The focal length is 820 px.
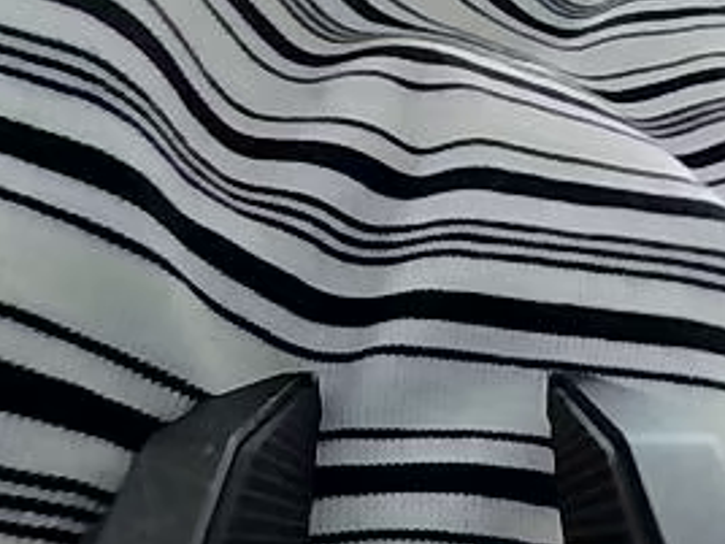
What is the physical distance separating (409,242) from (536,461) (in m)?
0.036

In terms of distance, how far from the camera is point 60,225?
0.088 m

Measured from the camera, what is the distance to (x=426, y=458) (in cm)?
10.3

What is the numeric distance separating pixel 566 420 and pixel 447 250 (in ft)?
0.115

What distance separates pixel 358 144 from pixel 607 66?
0.239ft

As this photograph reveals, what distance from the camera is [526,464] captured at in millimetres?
107

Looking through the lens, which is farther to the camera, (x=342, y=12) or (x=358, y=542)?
(x=342, y=12)

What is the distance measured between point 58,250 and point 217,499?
33 mm

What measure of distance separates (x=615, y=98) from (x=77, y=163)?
11.3 centimetres

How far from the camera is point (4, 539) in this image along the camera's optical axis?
77 mm

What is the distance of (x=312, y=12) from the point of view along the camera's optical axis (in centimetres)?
13.3

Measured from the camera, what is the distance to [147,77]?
0.103m

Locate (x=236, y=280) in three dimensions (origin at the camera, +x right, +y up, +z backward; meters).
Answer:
(-0.016, -0.001, -0.105)

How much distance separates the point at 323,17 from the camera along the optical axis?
0.135m

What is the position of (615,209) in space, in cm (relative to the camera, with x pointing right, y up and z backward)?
(4.0, 1.0, -12.6)

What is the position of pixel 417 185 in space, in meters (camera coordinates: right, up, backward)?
(0.008, 0.013, -0.123)

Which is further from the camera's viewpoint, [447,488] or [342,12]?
[342,12]

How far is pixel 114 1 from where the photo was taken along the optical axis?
0.338ft

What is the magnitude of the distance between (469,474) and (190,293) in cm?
4.1

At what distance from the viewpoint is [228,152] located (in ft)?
0.366
